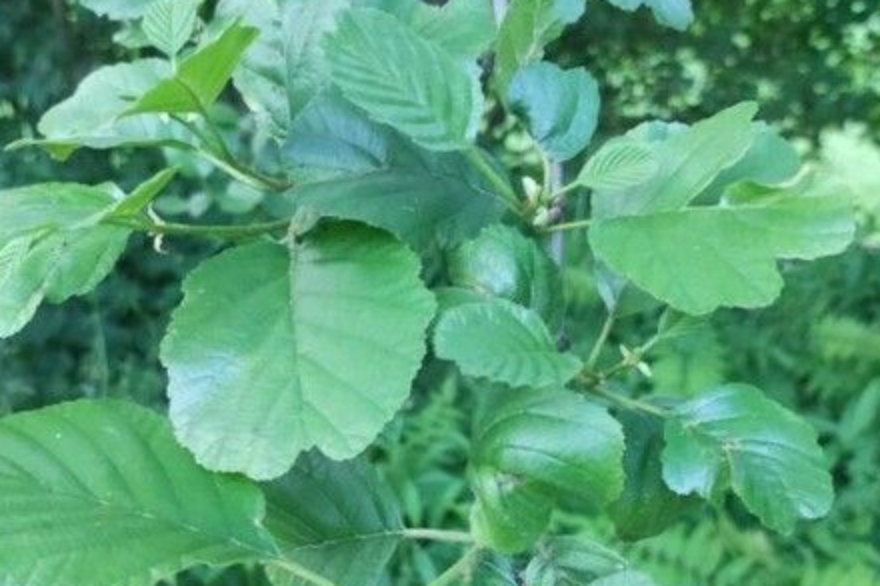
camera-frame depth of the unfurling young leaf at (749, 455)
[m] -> Around 0.439 meters.
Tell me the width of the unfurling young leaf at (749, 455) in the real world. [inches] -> Around 1.0 inches.
